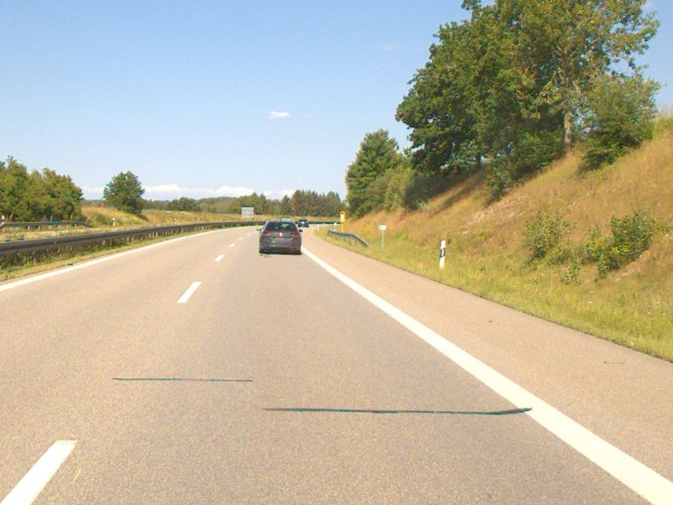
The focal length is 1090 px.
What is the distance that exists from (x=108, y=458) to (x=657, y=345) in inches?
341

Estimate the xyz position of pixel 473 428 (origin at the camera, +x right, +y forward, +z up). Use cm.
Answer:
(99, 808, -123)

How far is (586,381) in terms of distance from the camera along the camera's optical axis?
1067 centimetres

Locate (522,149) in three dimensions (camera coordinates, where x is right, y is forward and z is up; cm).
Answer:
(933, 5530, 494)

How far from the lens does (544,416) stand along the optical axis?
8.70m

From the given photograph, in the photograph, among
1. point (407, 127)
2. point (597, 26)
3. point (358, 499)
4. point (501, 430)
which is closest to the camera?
point (358, 499)

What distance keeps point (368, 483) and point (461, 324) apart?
1000 centimetres

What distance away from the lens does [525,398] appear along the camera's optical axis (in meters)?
9.59

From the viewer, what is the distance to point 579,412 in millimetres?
8983

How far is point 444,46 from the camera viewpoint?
75614 millimetres

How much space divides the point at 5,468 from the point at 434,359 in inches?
254

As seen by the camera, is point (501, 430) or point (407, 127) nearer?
point (501, 430)

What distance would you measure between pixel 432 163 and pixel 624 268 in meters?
51.7

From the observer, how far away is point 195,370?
34.9 ft

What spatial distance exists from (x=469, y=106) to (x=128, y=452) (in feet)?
185

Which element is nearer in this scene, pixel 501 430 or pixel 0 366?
pixel 501 430

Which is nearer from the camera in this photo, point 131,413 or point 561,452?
point 561,452

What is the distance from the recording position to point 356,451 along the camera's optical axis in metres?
7.26

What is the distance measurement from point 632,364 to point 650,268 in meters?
14.4

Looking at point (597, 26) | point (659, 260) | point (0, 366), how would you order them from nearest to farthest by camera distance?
point (0, 366) < point (659, 260) < point (597, 26)

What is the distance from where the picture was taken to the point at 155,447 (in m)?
7.12

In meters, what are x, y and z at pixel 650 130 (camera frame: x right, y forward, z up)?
(12.17, 42.96, 4.52)

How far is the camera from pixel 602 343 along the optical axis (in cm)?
1414
